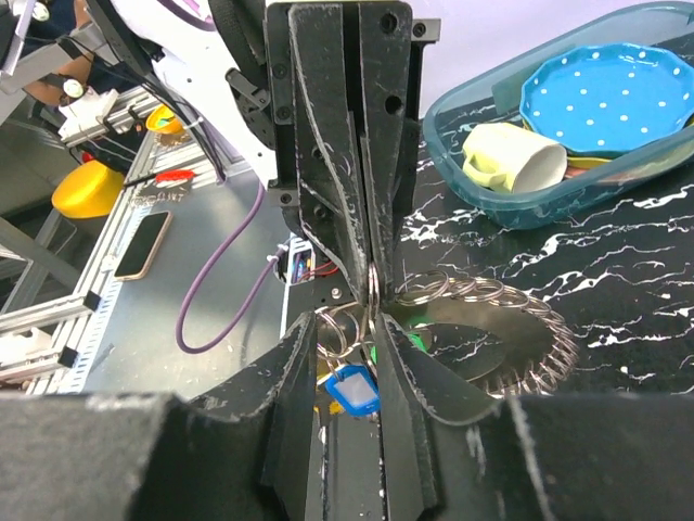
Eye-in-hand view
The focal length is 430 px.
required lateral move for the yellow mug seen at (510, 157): right
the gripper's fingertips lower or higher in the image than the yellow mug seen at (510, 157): lower
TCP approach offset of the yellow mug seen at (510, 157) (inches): 12.8
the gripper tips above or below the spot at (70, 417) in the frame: above
